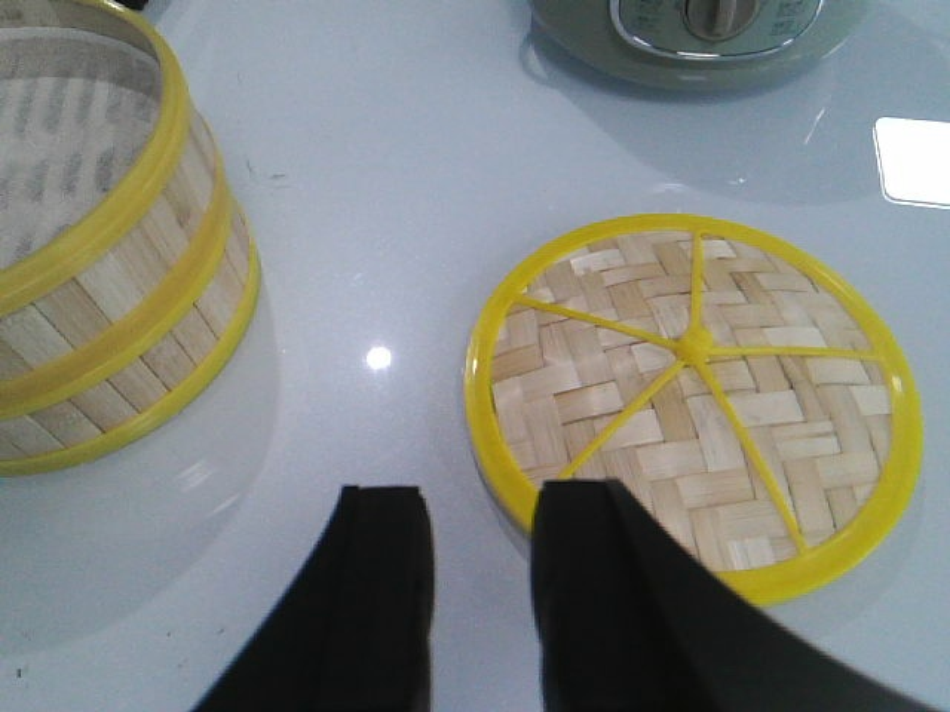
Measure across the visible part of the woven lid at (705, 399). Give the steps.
Physical size ≈ 21.6 cm
Endpoints: (477, 328), (918, 467)
Size in pixels = √((918 − 477)² + (467 − 328)²) = 462 px
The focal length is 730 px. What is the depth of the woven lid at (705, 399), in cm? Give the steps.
Distance from the camera = focal length × physical size ÷ size in pixels = 730 × 21.6 ÷ 462 = 34.1 cm
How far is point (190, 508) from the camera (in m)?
0.357
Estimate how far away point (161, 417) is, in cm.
37.5
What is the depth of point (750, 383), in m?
0.343
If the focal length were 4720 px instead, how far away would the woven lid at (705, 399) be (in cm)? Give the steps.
Distance from the camera = focal length × physical size ÷ size in pixels = 4720 × 21.6 ÷ 462 = 220.7 cm
